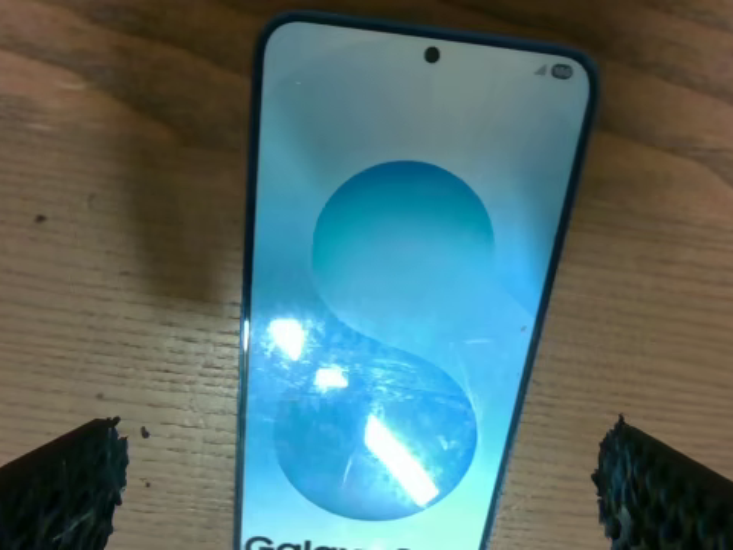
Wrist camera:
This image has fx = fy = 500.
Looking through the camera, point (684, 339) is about 13.8 cm away.
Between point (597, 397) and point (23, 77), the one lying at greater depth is point (597, 397).
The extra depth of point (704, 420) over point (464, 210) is 3.1 cm.
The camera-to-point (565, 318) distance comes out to 13.5 cm.
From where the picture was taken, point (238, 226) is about 12.4 cm away.
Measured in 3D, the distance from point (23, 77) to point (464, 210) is 10.5 cm.
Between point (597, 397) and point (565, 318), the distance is 2.8 cm.
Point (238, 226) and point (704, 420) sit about 14.6 cm from each other.
